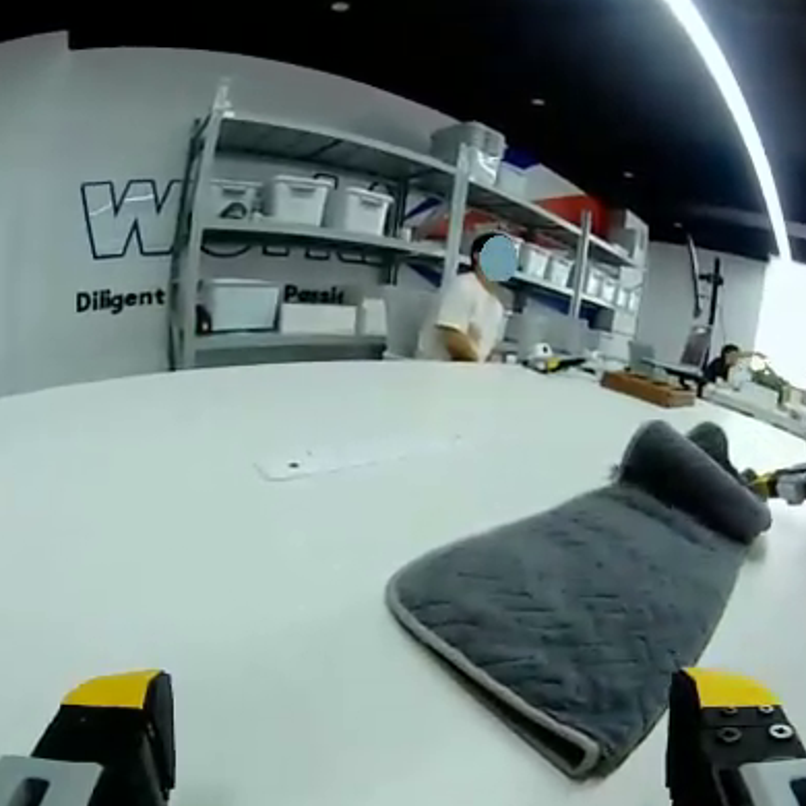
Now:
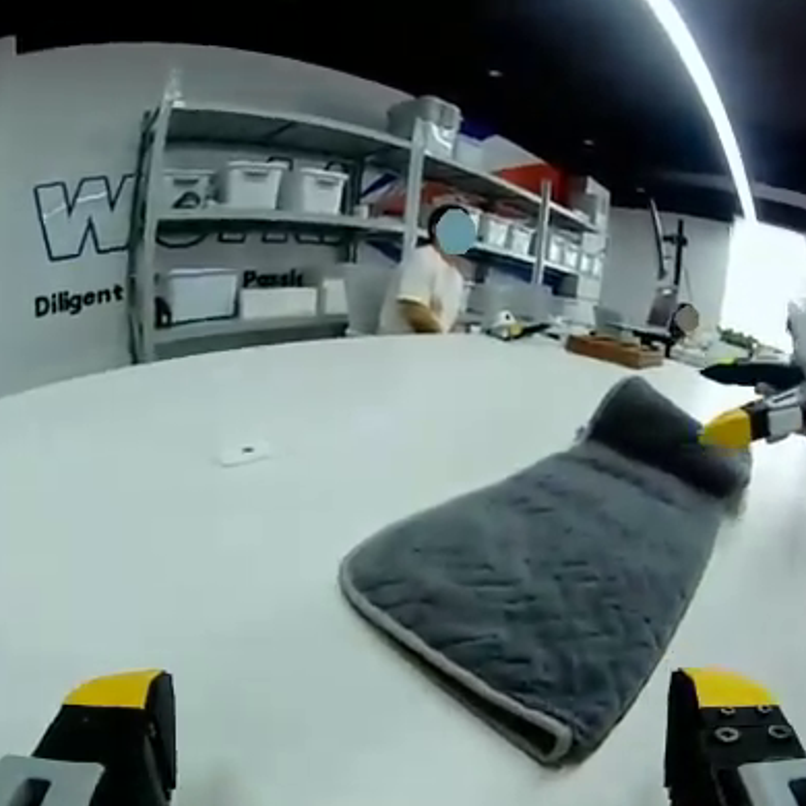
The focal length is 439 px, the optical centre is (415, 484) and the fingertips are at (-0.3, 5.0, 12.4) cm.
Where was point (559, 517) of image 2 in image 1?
[592, 551]
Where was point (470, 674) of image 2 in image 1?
[509, 691]
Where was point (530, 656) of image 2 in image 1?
[563, 678]
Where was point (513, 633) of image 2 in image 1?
[549, 656]
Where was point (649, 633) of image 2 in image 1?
[672, 663]
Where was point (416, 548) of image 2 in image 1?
[460, 573]
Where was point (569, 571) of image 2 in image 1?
[601, 602]
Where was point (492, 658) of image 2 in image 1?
[529, 678]
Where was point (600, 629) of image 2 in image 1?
[627, 657]
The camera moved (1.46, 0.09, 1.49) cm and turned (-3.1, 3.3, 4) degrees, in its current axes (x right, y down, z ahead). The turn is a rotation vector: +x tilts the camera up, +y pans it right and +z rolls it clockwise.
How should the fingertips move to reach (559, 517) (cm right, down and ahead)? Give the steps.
Same point in image 1: (592, 551)
Lens distortion: small
Without the rotation = (592, 551) rotated by (3.1, -3.3, -4) degrees = (566, 514)
Parallax in x = 566 - 559 = 7 px, too small to triangulate
Estimated depth ≈ 28.6 cm
Right of the camera ≈ 9.8 cm
Down from the camera ≈ 2.2 cm
Offset = (right, down, depth) - fingertips = (9.8, 2.2, 28.6) - (-0.3, 5.0, 12.4) = (10.1, -2.8, 16.2) cm
Is that point where the fingertips would close? no
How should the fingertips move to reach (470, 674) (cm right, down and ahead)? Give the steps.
Same point in image 1: (509, 691)
Lens distortion: too large to triangulate
Estimated depth ≈ 16.9 cm
Right of the camera ≈ 2.3 cm
Down from the camera ≈ 7.9 cm
Offset = (right, down, depth) - fingertips = (2.3, 7.9, 16.9) - (-0.3, 5.0, 12.4) = (2.6, 2.9, 4.5) cm
Is that point where the fingertips would close? no
